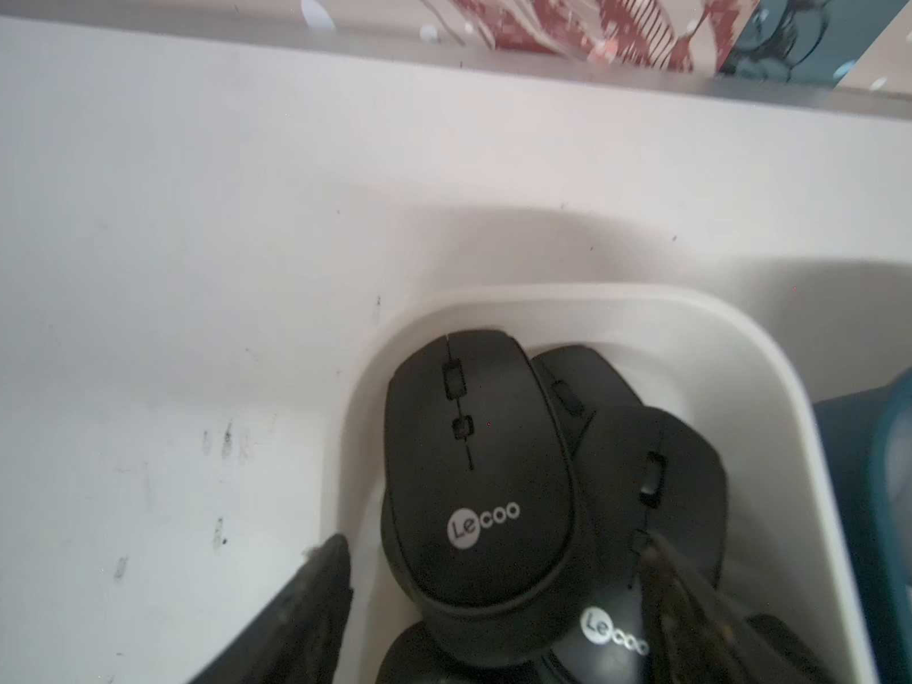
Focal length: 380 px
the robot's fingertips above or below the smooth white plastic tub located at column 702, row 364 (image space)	below
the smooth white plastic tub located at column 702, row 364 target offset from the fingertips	84 mm to the right, 9 mm up, 69 mm forward
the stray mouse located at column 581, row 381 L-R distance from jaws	39 mm to the right
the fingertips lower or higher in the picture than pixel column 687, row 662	higher
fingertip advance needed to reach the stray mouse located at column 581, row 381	80 mm
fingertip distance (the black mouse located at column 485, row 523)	11 mm
